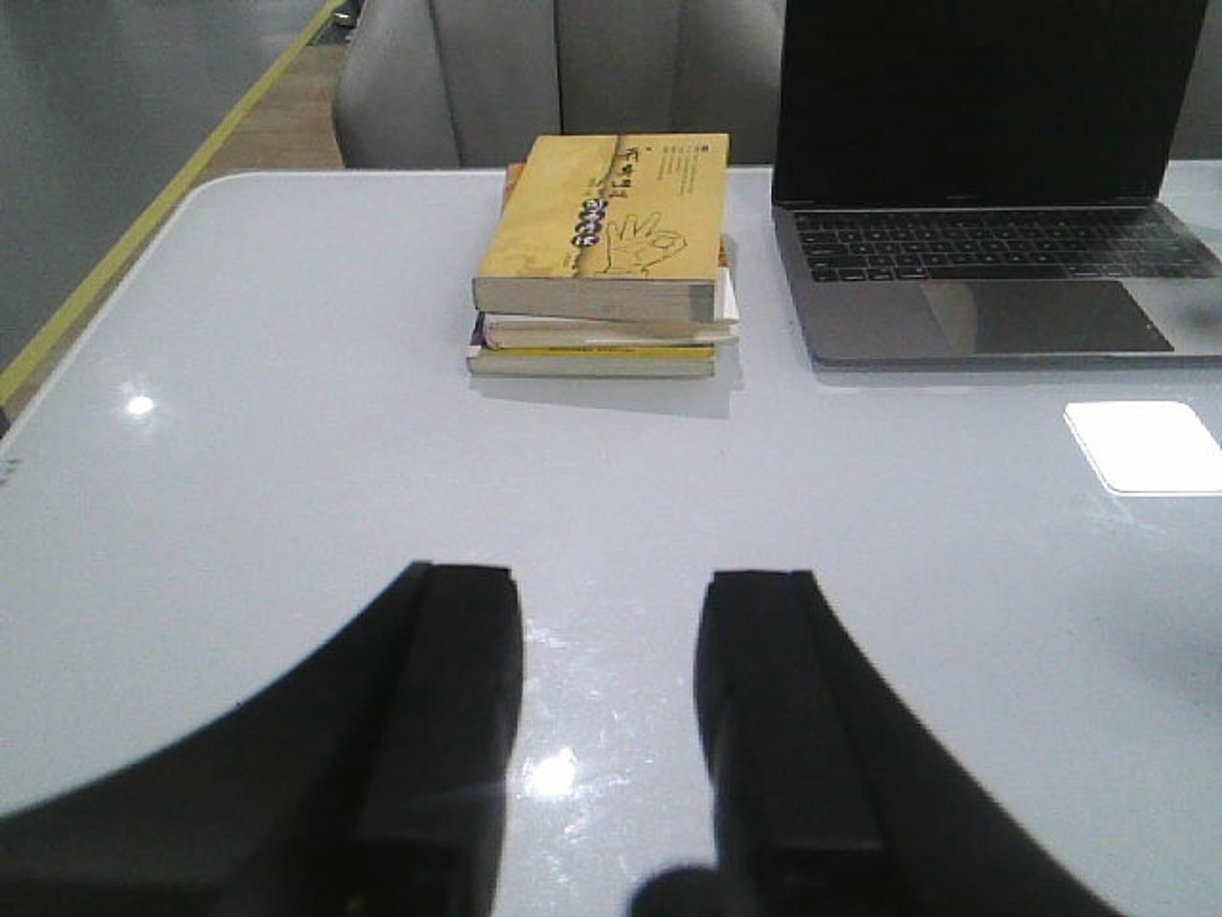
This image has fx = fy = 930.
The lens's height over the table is 346 millimetres.
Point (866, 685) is 268 millimetres above the table.
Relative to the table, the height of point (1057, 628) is 0 millimetres.
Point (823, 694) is 269 millimetres above the table.
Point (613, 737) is 0 millimetres above the table.
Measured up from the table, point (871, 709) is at 270 millimetres.
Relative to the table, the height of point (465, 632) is 266 millimetres.
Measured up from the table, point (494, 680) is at 269 millimetres.
